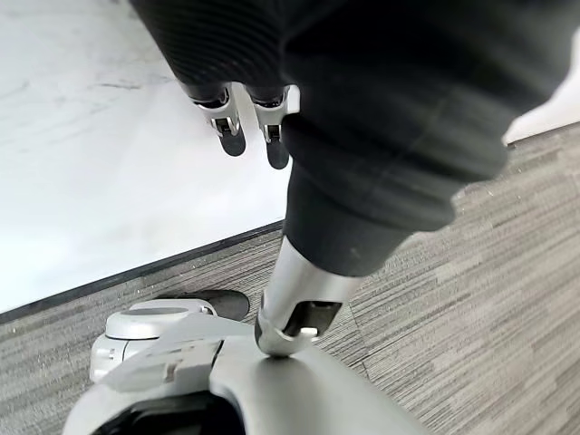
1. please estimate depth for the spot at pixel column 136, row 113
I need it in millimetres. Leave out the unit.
197
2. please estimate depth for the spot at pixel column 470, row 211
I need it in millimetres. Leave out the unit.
795
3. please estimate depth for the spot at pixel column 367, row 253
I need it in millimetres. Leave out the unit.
65
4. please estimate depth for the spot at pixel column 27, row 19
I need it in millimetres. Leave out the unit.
121
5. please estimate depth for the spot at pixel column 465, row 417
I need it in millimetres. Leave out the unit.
698
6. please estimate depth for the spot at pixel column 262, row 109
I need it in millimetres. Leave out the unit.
150
